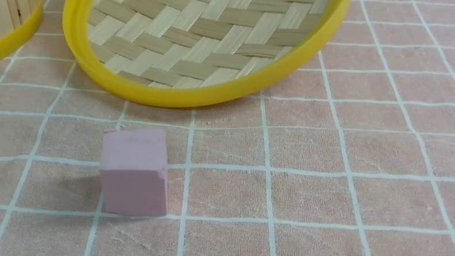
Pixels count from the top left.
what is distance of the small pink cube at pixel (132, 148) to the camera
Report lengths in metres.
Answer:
0.276 m or so.
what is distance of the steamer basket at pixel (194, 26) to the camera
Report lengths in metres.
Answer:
0.414 m or so.
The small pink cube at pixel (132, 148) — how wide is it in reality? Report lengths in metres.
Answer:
Close to 0.034 m.
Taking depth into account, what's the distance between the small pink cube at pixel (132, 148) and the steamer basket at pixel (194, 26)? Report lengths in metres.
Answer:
Straight line: 0.175 m.
